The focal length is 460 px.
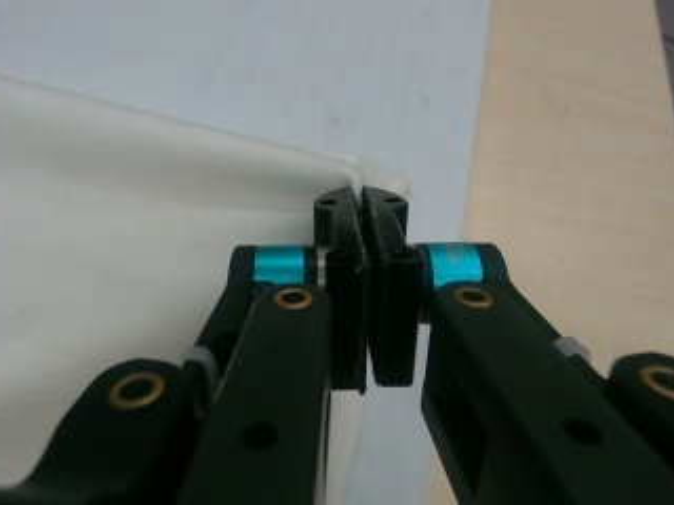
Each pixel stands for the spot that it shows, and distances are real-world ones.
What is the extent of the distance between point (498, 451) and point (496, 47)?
26.7 cm

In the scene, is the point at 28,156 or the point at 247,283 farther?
the point at 28,156

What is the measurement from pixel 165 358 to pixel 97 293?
0.112ft

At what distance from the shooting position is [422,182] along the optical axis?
19.4cm

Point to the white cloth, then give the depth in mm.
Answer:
[64,316], 147 mm

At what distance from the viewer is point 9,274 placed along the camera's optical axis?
0.151 metres

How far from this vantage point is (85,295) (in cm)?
15.2

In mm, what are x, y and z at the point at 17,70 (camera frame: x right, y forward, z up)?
(-146, 203, 84)

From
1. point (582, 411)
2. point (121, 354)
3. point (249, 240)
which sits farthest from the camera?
point (249, 240)

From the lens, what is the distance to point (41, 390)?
0.447 feet

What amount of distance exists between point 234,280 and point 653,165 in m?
0.238

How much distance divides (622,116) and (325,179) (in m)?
0.182

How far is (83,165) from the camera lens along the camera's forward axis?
17.5 centimetres

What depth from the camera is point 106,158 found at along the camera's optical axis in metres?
0.177

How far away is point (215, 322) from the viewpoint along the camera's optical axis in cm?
8.0

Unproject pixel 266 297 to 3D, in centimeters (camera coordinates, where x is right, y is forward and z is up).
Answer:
(-1.2, 7.8, -0.8)

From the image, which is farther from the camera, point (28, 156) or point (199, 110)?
point (199, 110)

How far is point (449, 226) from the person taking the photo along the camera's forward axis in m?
0.186
